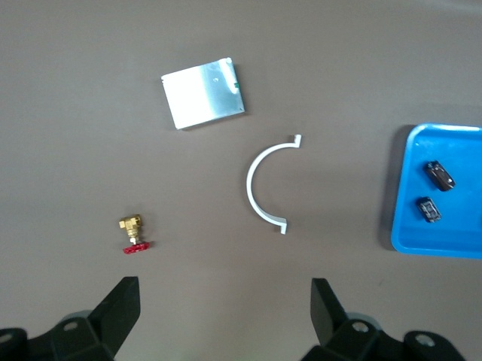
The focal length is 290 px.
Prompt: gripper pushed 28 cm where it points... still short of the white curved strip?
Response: yes

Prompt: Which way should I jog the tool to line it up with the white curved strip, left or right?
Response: right

